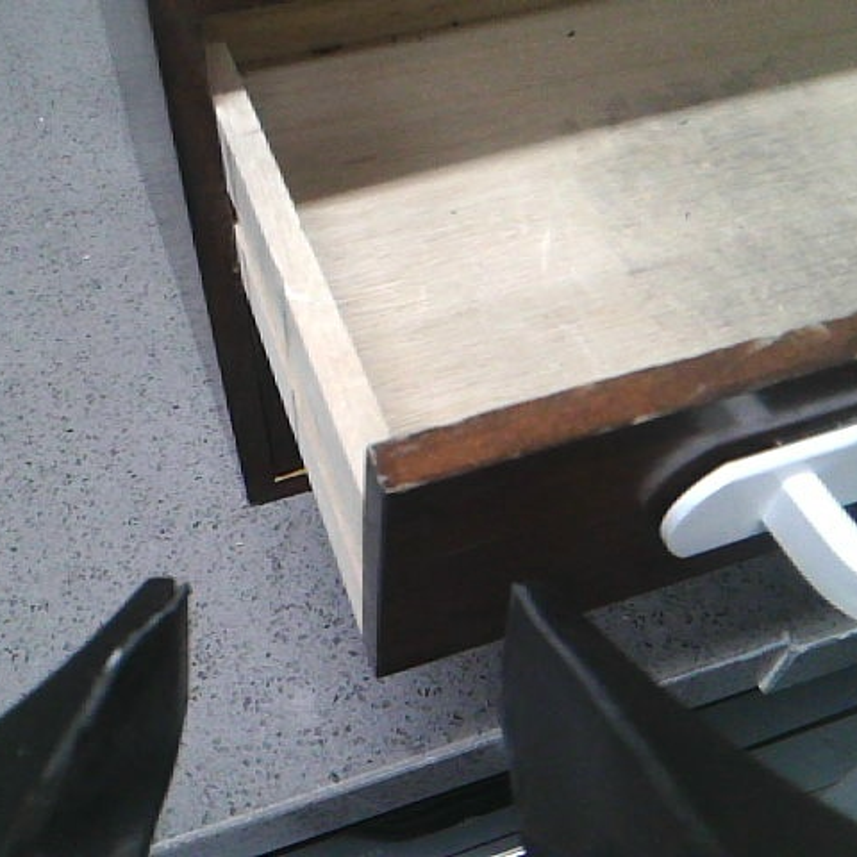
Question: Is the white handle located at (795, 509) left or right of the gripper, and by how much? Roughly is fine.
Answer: 0.08 m right.

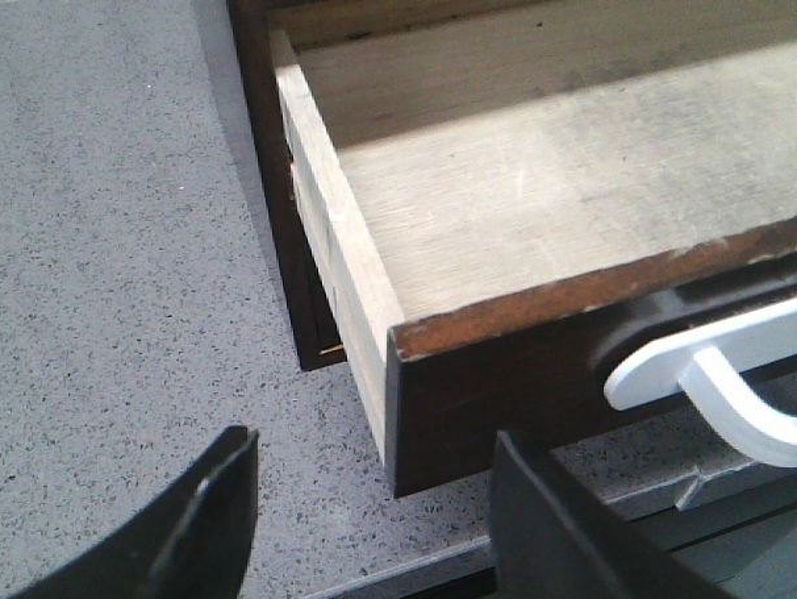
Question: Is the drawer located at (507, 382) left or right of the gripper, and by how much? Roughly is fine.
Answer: 0.03 m right.

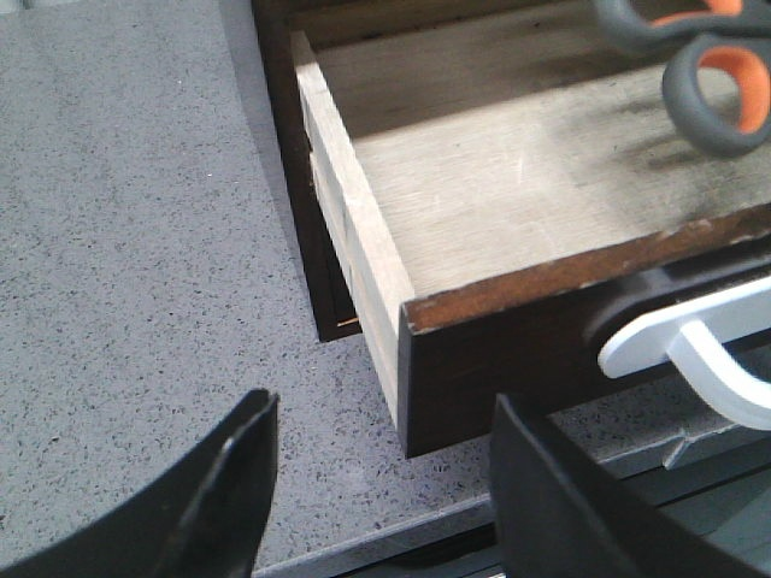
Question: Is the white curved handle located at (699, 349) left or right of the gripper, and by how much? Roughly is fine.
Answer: 0.08 m right.

